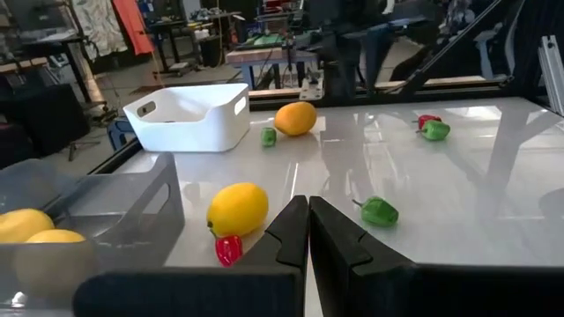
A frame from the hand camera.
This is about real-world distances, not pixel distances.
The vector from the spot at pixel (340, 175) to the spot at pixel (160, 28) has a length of 5165 millimeters.
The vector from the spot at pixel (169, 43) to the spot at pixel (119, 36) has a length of 744 millimeters.
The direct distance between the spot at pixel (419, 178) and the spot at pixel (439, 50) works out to 339 millimeters.
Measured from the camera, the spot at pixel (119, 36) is 4225 millimeters away.
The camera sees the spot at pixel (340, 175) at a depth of 376 millimeters.
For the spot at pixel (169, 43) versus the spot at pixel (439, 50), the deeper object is the spot at pixel (169, 43).
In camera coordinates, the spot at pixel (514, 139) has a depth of 412 millimeters.
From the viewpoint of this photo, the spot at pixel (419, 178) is 353 millimeters away.
